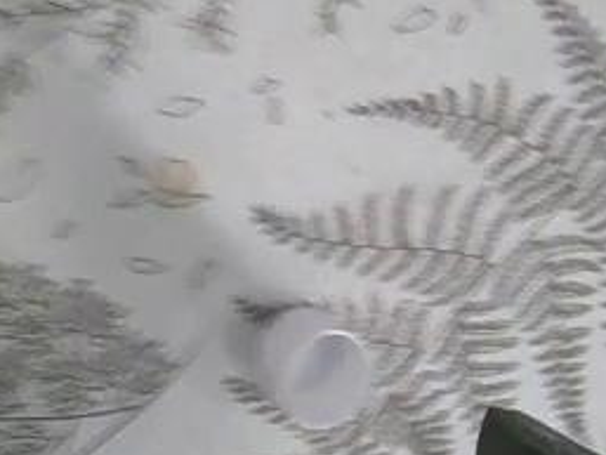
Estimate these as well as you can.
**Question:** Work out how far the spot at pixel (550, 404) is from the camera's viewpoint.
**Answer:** 242 millimeters.

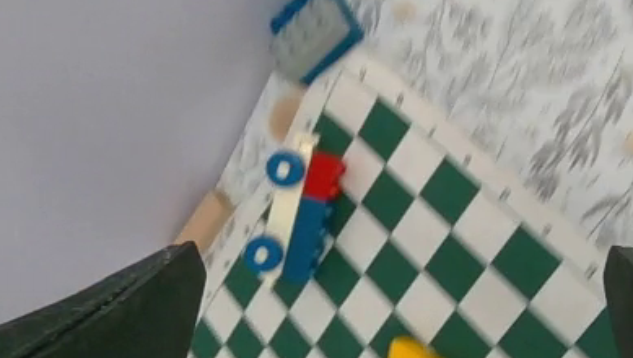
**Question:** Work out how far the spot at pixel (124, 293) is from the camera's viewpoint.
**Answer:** 117 millimeters.

